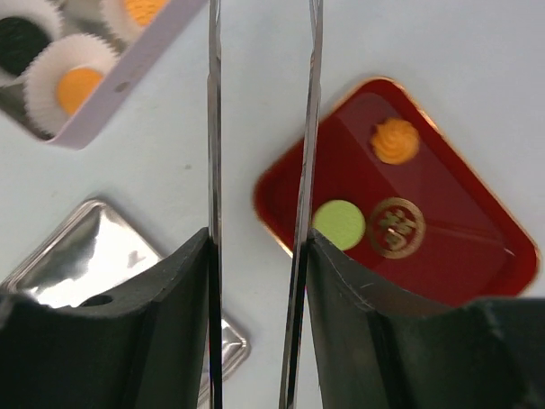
Which direction, right or left, do you sweep the orange swirl to get it closer to the gripper, as the camera sees it?

left

If a gradient fades the image to black at its bottom edge, which of the orange swirl or the gold emblem would be dimmed more?

the gold emblem

If the gripper slid straight sideways into the orange swirl, which side of the orange swirl, as the camera sees it, would take the hit, left or right?

left

If I draw an arrow from the gripper to the gold emblem, does it point right or left?

right

